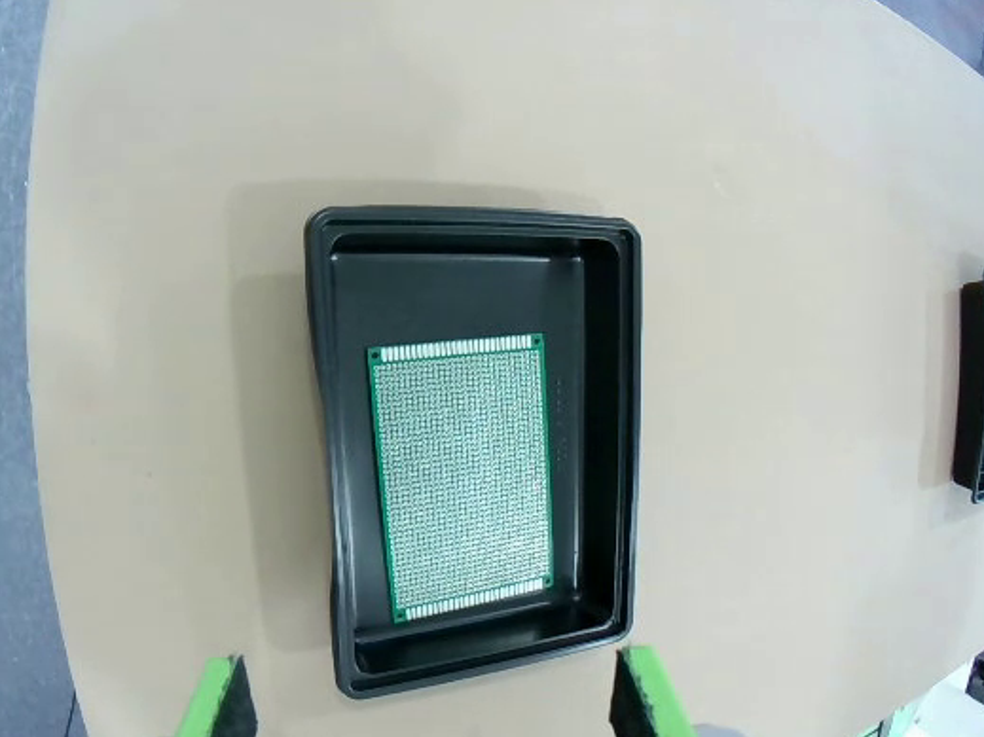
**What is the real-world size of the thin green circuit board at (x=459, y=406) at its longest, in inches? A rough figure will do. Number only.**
5

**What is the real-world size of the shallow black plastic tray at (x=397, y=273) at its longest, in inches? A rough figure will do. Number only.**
7

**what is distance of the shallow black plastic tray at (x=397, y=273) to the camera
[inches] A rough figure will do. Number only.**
11

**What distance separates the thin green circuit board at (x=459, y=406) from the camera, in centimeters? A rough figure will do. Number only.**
29

